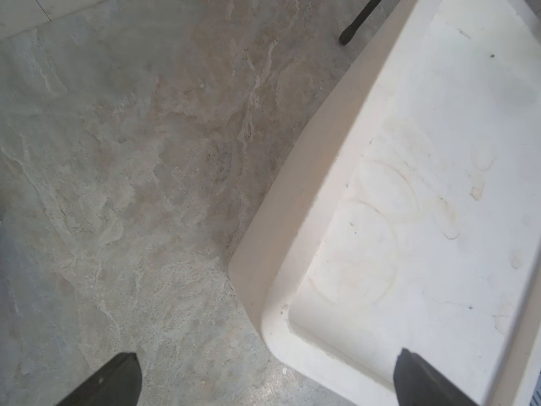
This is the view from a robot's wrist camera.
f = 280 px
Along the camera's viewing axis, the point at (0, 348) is 33 centimeters out.
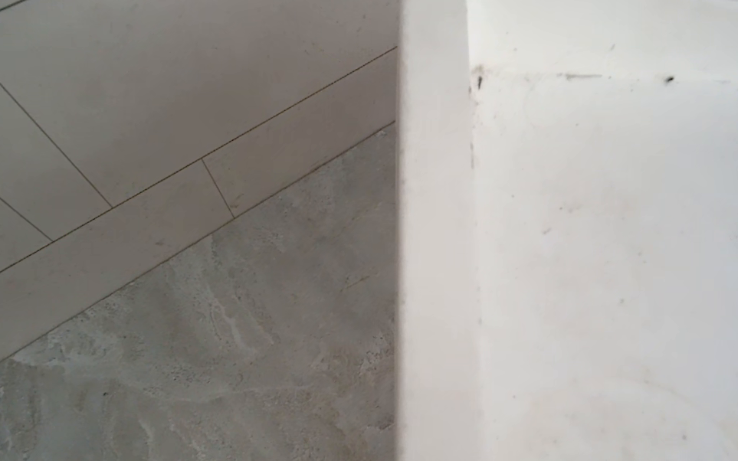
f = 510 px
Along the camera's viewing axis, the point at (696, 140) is 13 centimeters out.
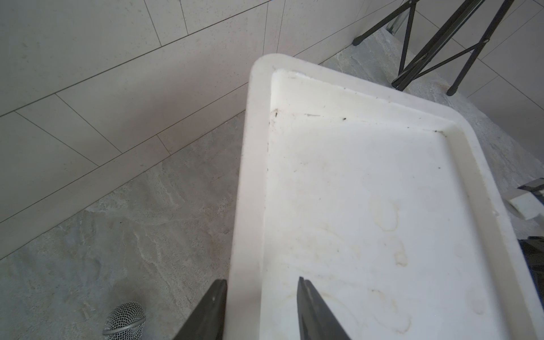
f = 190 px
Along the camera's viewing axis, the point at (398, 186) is 15 centimeters out.
